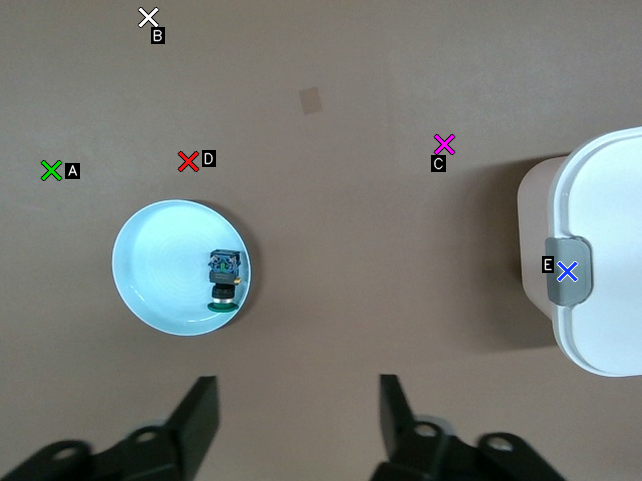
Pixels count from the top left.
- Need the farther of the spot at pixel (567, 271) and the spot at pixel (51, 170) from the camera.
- the spot at pixel (51, 170)
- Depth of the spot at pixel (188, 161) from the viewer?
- 50.5 cm
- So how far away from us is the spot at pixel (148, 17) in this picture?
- 47.4 cm
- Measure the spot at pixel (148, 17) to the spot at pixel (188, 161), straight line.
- 17.9 cm
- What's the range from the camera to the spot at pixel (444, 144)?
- 48.8 cm
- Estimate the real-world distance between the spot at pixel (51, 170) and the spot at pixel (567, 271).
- 62.2 cm
